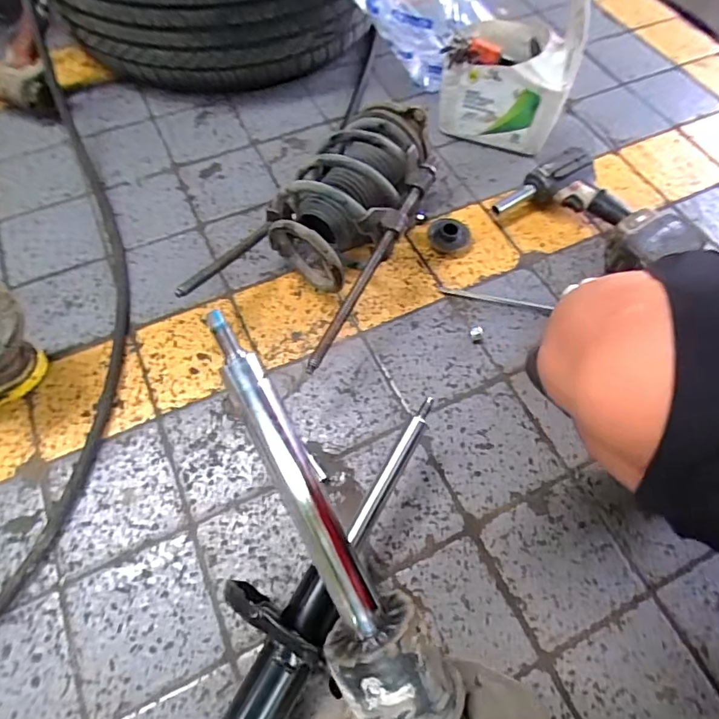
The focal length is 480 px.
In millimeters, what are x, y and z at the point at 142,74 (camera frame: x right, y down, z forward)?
(-464, -610, 1019)

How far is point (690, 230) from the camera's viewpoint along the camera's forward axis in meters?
0.705

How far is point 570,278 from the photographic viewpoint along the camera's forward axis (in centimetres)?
76.9

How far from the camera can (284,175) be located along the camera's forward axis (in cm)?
87.5

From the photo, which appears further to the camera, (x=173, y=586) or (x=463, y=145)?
(x=463, y=145)

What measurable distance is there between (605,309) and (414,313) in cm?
46.6

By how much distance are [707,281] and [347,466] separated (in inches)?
17.77

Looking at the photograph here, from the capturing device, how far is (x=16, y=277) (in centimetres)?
78.0

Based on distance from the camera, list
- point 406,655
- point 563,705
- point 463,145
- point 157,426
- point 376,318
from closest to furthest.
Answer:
point 406,655, point 563,705, point 157,426, point 376,318, point 463,145

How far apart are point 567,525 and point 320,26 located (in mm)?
1032

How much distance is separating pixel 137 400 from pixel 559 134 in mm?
849

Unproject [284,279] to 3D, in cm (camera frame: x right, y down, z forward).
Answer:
(-12.1, -12.9, 76.5)

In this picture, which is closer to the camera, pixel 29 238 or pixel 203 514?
pixel 203 514

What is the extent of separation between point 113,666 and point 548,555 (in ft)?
1.673

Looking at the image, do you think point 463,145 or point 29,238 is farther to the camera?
point 463,145

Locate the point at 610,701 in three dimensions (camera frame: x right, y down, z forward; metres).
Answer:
(0.269, 0.366, 0.510)

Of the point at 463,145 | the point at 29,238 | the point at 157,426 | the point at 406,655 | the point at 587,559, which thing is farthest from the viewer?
the point at 463,145

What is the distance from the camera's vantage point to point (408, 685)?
26.1cm

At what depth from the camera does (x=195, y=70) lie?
3.226 ft

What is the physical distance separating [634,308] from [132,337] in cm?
67.2

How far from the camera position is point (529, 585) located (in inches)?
22.10

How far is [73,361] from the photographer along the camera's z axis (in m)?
0.699

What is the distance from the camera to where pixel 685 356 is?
0.808 feet
